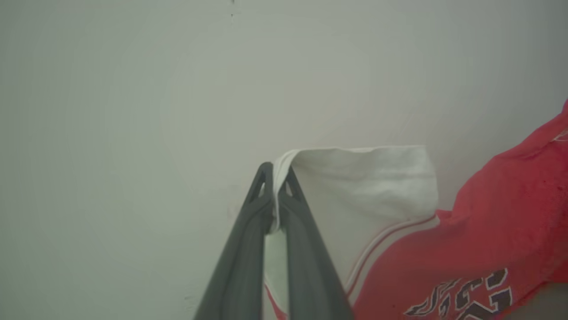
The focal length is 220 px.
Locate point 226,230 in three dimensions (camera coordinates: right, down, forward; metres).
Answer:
(-0.083, 0.110, 0.308)

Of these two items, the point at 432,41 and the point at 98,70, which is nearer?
the point at 98,70

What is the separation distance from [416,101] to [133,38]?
0.390 metres

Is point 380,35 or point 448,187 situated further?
point 448,187

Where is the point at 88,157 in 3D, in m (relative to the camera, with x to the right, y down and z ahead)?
(-0.248, 0.006, 0.265)

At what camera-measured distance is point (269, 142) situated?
297 millimetres

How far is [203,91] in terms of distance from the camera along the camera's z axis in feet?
0.900

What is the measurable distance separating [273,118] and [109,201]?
0.797 ft

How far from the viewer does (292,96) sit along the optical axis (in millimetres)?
292

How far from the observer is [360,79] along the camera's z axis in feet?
0.996

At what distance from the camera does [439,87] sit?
325mm

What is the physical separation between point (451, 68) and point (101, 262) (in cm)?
58.4

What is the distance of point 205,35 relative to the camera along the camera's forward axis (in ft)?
0.868

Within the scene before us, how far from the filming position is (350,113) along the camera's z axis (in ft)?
1.012

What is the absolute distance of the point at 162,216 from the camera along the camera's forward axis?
291mm

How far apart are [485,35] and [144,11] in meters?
0.487

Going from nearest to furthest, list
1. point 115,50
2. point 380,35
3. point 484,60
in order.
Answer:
1. point 115,50
2. point 380,35
3. point 484,60
